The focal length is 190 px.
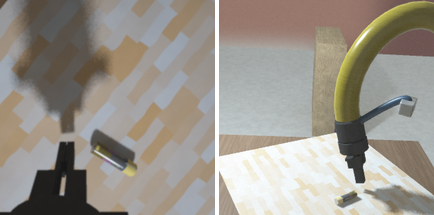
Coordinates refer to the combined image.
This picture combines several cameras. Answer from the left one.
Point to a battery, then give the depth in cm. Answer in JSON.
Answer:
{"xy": [114, 158], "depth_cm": 20.0}

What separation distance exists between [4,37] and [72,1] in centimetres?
7.6

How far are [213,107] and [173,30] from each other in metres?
0.096

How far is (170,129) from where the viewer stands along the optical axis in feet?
0.730

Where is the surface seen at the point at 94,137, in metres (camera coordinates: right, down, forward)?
(-0.015, 0.032, 0.208)

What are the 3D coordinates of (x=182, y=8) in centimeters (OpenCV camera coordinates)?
(7.8, -10.5, 20.3)

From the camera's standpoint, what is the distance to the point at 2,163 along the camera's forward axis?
7.61 inches

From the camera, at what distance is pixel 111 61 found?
0.649 feet

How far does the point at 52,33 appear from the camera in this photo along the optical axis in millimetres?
182

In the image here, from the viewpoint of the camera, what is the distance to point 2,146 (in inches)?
7.49

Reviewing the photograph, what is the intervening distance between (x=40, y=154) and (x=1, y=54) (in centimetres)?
11.0

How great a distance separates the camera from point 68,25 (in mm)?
183

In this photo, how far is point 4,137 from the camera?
0.189 m

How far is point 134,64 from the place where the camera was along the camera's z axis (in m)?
0.203
